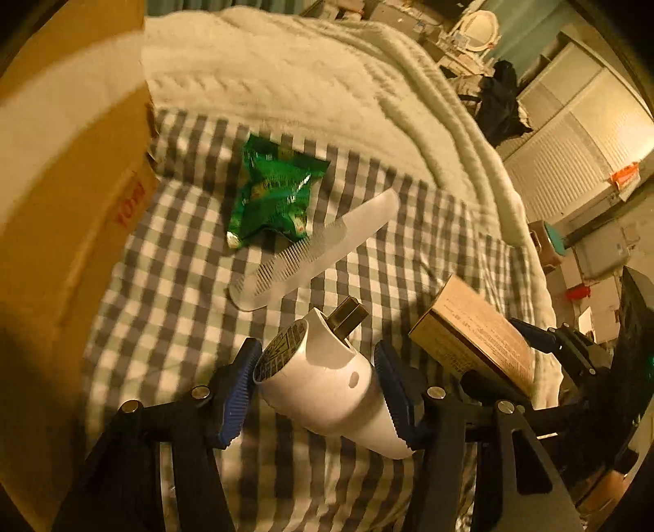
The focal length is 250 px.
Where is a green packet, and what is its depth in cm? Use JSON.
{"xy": [273, 200], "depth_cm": 15.5}
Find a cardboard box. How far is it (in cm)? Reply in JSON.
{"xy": [462, 331], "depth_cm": 13.1}
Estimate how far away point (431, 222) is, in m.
0.211
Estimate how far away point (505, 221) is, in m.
0.280
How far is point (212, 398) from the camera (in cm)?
7.2
